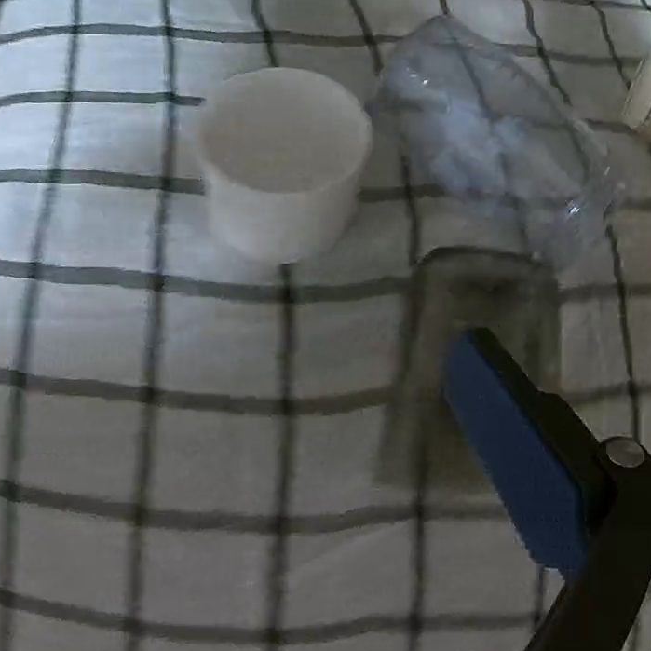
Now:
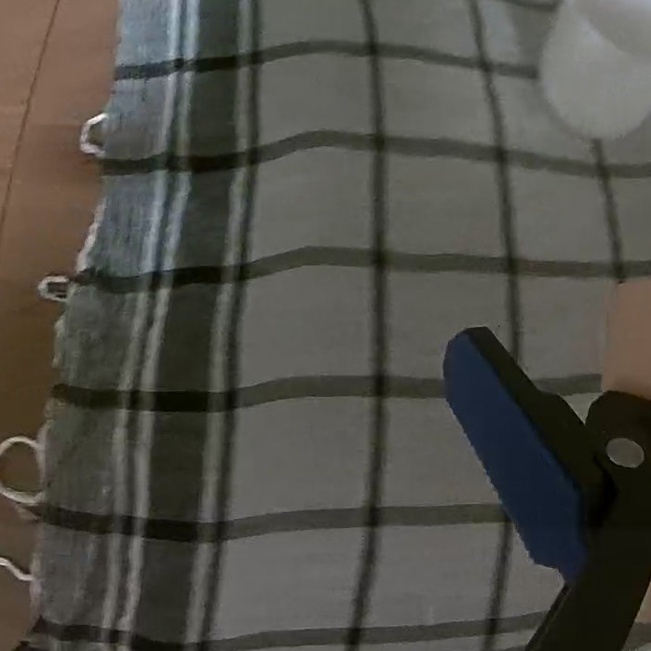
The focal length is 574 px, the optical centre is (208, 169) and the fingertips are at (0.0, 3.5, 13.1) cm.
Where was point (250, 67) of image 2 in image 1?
out of view
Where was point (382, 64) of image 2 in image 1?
[57, 191]
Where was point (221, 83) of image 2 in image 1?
out of view
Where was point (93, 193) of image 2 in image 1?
out of view
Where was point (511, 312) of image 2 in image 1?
[143, 443]
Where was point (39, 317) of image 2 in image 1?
out of view
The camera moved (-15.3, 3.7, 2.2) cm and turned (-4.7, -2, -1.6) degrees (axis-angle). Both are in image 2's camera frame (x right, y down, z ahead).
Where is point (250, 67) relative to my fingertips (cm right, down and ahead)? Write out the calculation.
Same point in image 1: out of view, so can't triangulate
Estimated depth: about 27.6 cm
Right of the camera = (x - centre x) * depth / focal length = (250 - 208) * 27.6 / 574 = 2.0 cm
Down from the camera = (y - centre y) * depth / focal length = (67 - 169) * 27.6 / 574 = -4.9 cm
Offset = (right, down, depth) - fingertips = (2.0, -4.9, 27.6) - (0.0, 3.5, 13.1) = (2.0, -8.4, 14.5) cm
Between the fingers? no
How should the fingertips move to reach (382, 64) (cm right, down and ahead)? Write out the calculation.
Same point in image 1: (57, 191)
Lens distortion: small
With the camera's turn undone = (57, 191) rotated by (4.7, 2, 1.6) degrees = (78, 140)
Disparity in x = 78 - 382 = -304 px
Pixels from centre = 78 - 208 = -130 px
Depth = (focal length * move right - pixels from centre * move ahead) / disparity = (574 * (-15.3) - (-130) * 2.2) / (-304) = (-8782.2 - (-286)) / (-304) = -8496.2 / (-304) = 27.9 cm
Right of the camera: about 8.8 cm
Down from the camera: about -5.3 cm
Offset = (right, down, depth) - fingertips = (8.8, -5.3, 27.9) - (0.0, 3.5, 13.1) = (8.8, -8.8, 14.8) cm
Between the fingers? no
